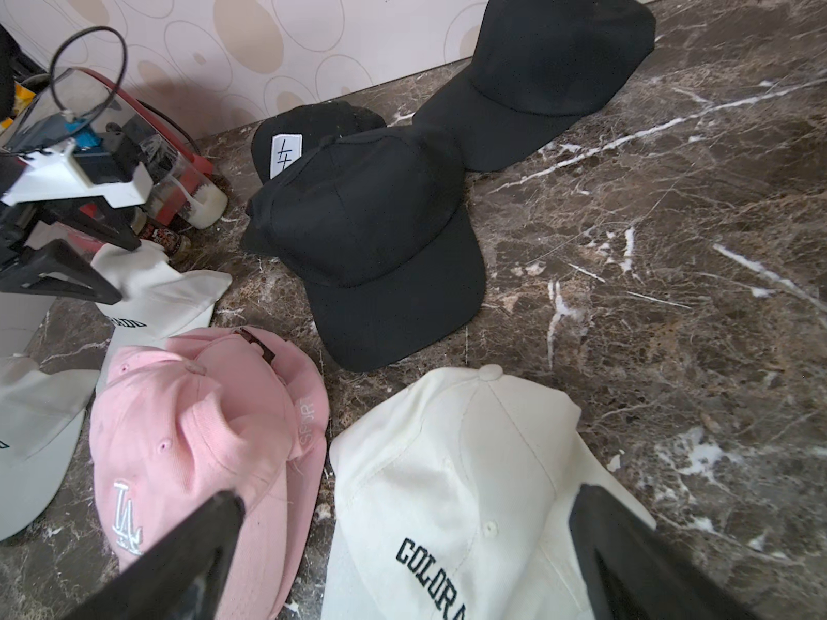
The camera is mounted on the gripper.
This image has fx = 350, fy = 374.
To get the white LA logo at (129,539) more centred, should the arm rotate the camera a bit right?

no

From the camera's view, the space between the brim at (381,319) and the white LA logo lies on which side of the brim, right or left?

left

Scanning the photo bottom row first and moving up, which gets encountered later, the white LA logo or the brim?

the brim

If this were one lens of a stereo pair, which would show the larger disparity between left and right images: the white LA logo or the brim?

the white LA logo

